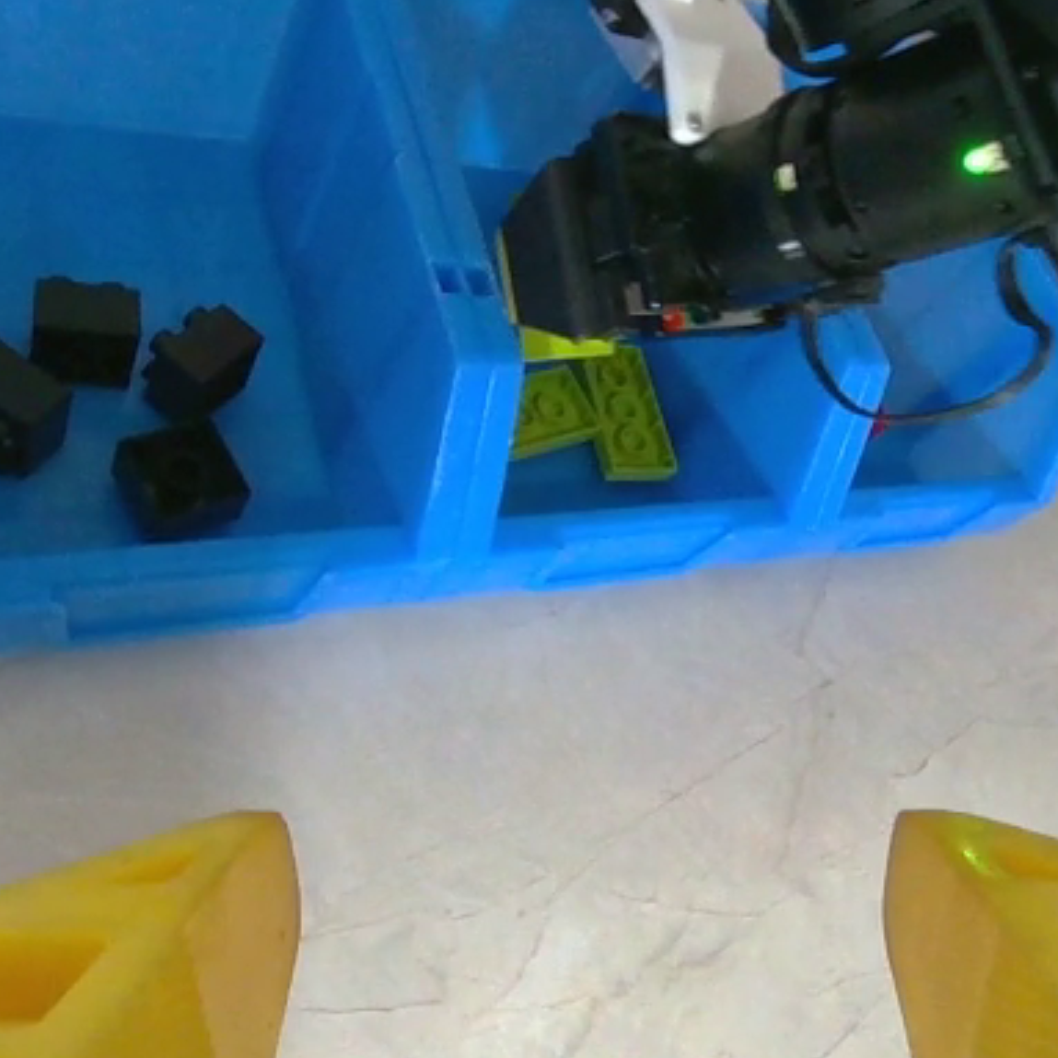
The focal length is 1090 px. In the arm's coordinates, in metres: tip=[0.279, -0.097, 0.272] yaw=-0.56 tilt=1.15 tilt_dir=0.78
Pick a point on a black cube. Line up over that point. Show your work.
Black cube: pixel (84, 321)
Spot straight below the gripper: below the image
Offset right in the image ≈ -0.072 m
Offset up in the image ≈ 0.215 m
Image right, in the arm's axes = (cos(yaw), sin(yaw)) = (cos(-0.56), sin(-0.56)) = (0.847, -0.531)
Image up, in the arm's axes = (-sin(yaw), cos(yaw)) = (0.531, 0.847)
Move = offset right × image right + offset up × image up = -0.072 × (0.847, -0.531) + 0.215 × (0.531, 0.847) = (0.053, 0.220) m
New position = tip + move = (0.279, -0.097) + (0.053, 0.220) = (0.332, 0.123) m
Distance to move = √(0.053² + 0.220²) = 0.226 m
Already lined up (within 0.02 m)? 0.226 ≥ 0.02, so no
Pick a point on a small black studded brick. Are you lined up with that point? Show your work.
Small black studded brick: pixel (4, 404)
Spot straight below the gripper: below the image
Offset right in the image ≈ -0.085 m
Offset up in the image ≈ 0.178 m
Image right, in the arm's axes = (cos(yaw), sin(yaw)) = (cos(-0.56), sin(-0.56)) = (0.847, -0.531)
Image up, in the arm's axes = (-sin(yaw), cos(yaw)) = (0.531, 0.847)
Move = offset right × image right + offset up × image up = -0.085 × (0.847, -0.531) + 0.178 × (0.531, 0.847) = (0.023, 0.196) m
New position = tip + move = (0.279, -0.097) + (0.023, 0.196) = (0.302, 0.099) m
Distance to move = √(0.023² + 0.196²) = 0.197 m
Lined up (within 0.02 m)? 0.197 ≥ 0.02, so no
